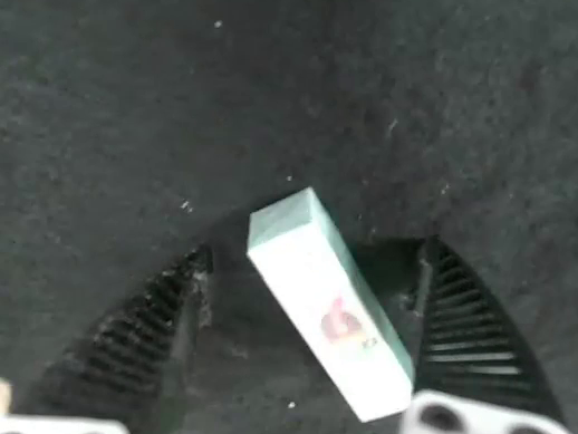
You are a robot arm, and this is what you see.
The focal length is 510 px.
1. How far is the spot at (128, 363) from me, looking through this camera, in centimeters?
around 9.3 cm
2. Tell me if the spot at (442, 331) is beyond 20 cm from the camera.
no
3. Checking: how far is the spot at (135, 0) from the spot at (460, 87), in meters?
around 0.067 m
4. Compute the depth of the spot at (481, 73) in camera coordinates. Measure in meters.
around 0.101 m
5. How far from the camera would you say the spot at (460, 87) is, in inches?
around 4.1 in
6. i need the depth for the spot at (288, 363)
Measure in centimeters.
around 14.6 cm
